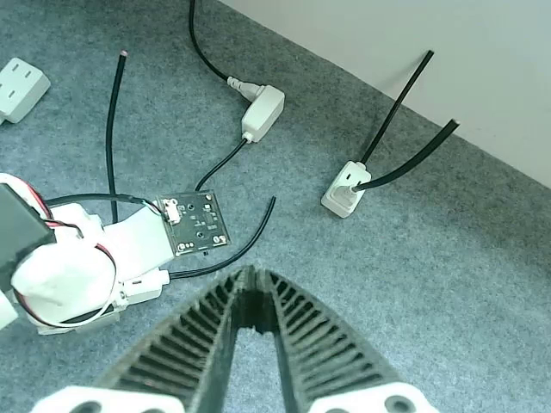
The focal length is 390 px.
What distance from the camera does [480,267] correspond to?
1.264 ft

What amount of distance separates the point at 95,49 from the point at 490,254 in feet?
1.425

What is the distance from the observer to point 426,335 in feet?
1.160

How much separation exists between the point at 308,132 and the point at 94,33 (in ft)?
0.745

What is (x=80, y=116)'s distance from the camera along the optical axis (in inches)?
13.64

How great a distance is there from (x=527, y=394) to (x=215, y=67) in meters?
0.428

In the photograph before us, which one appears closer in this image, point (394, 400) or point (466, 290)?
point (394, 400)

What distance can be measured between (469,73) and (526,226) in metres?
0.174

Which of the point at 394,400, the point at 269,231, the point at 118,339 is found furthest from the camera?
the point at 269,231

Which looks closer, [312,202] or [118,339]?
[118,339]

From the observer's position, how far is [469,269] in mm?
382

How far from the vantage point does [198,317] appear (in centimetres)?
10.1

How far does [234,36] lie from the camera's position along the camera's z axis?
40.5cm

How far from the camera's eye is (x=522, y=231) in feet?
1.337

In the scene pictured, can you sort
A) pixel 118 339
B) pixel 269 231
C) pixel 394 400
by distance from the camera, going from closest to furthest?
pixel 394 400 → pixel 118 339 → pixel 269 231

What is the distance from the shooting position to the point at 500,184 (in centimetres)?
41.9

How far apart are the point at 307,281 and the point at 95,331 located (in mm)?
174

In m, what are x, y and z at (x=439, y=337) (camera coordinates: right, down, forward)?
(0.140, 0.120, 0.356)

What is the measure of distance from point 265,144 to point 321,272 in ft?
0.435

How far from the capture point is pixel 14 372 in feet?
0.916

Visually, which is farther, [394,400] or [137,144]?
[137,144]

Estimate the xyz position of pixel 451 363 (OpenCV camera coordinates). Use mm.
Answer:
(149, 141, 351)

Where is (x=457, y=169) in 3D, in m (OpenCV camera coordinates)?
(0.182, -0.039, 0.414)
